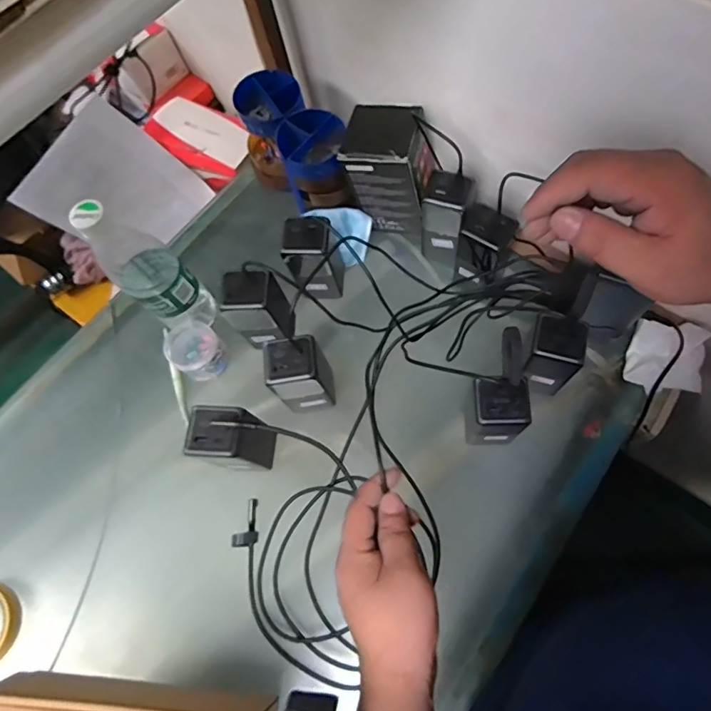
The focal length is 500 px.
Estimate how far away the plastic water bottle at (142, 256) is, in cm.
55.6
